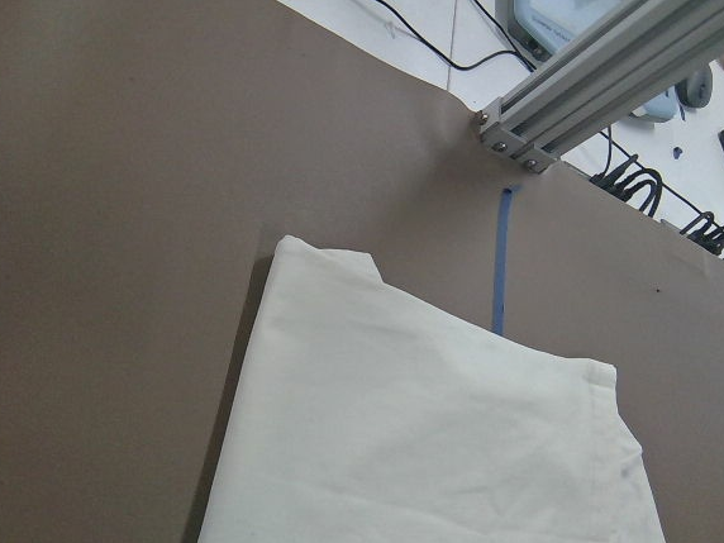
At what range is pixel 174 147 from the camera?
336mm

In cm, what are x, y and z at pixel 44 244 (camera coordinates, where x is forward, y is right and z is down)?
(28.1, -15.3, -1.3)

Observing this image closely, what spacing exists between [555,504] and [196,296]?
0.270 metres

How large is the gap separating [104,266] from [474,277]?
24.8 centimetres

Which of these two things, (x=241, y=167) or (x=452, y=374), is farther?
(x=452, y=374)

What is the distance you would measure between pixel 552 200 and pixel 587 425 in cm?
18.6

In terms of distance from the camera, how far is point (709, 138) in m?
0.954

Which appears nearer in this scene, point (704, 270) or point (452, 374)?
point (452, 374)

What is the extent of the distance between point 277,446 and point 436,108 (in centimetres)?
28.9

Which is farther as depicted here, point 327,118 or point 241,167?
point 327,118

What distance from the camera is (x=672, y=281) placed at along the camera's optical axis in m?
0.560

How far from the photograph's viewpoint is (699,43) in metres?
0.364

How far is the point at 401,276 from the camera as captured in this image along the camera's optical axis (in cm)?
39.0

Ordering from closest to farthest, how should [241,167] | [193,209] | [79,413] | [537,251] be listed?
[79,413], [193,209], [241,167], [537,251]

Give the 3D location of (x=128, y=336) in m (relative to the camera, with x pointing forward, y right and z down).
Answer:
(0.286, -0.115, 0.032)

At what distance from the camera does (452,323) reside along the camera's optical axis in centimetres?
39.9

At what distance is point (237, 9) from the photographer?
0.395m

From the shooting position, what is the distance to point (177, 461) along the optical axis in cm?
27.8

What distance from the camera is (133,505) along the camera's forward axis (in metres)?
0.262

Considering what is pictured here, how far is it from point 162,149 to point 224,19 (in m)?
0.113

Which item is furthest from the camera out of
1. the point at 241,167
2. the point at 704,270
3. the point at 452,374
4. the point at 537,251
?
the point at 704,270

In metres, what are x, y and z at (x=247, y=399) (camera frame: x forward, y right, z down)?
(0.306, -0.060, 0.067)

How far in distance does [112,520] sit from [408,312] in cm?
20.7
